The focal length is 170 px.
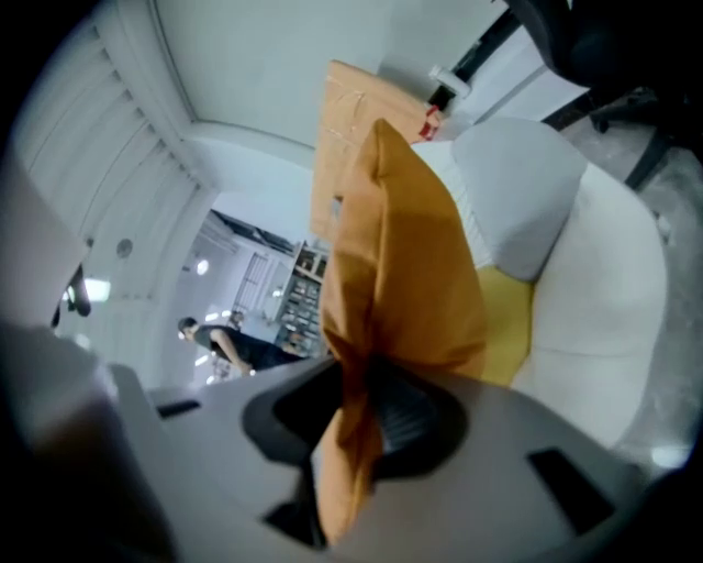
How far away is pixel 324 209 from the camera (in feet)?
5.335

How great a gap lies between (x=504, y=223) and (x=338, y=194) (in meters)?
1.302

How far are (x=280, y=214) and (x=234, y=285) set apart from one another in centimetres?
575.8

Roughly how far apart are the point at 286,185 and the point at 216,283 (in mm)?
7010

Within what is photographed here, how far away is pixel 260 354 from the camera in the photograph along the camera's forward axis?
1177mm

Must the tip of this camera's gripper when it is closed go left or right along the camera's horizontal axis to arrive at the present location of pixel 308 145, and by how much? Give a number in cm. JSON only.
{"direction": "left", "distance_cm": 40.4}

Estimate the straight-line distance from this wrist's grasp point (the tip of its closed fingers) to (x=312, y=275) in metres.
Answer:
2.482

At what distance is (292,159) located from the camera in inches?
45.57

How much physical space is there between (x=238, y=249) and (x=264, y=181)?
6.174 meters

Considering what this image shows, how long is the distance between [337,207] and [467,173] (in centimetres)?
121.5

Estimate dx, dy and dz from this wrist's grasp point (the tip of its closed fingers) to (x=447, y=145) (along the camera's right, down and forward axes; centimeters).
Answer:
(20.4, -33.5, 16.5)

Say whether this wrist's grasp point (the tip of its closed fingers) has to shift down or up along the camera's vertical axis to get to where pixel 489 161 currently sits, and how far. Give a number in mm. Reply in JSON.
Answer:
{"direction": "up", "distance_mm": 260}

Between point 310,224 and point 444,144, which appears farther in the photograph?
point 310,224

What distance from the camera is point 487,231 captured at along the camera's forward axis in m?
0.296

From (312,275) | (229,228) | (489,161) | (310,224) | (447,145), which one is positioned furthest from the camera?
(229,228)

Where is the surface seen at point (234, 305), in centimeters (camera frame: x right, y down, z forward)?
(-517.3, 120.0, 606.5)

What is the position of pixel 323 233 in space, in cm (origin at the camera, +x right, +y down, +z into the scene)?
(-45.0, -60.4, 223.1)

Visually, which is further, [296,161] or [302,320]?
[302,320]

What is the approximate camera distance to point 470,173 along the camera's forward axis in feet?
0.847

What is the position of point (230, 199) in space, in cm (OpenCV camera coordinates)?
(-208.6, -128.5, 220.1)

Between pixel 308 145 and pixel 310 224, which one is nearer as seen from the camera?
pixel 308 145

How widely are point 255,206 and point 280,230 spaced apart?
2.425 feet

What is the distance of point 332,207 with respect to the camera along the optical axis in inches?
59.60

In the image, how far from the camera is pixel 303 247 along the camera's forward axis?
8.016 ft

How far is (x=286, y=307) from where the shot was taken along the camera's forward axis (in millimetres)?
2637

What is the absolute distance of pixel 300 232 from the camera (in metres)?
2.669

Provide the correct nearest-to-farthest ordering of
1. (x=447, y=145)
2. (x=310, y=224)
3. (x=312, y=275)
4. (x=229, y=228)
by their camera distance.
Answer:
(x=447, y=145), (x=310, y=224), (x=312, y=275), (x=229, y=228)
